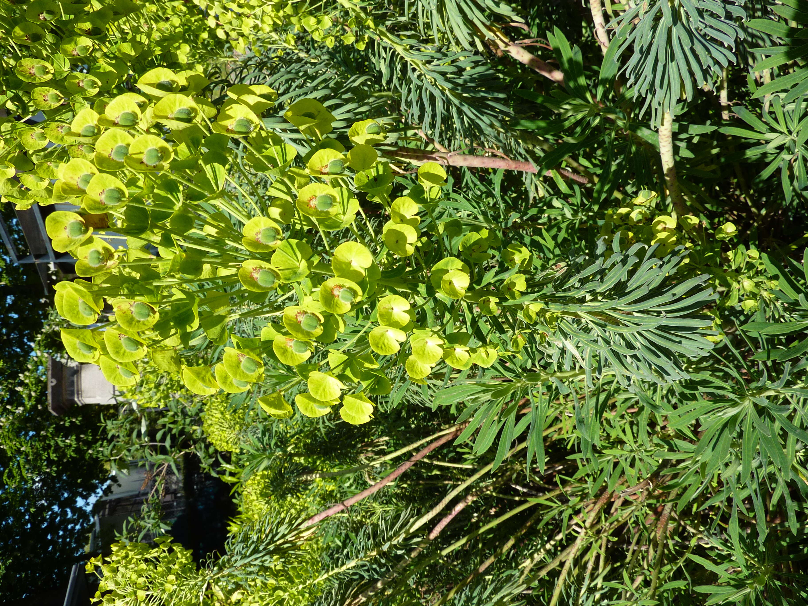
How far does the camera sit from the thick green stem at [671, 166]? 39 cm
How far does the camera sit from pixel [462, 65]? 41 cm
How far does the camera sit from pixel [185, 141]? 23 cm
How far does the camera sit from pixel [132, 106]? 23 cm
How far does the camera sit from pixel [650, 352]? 28 cm
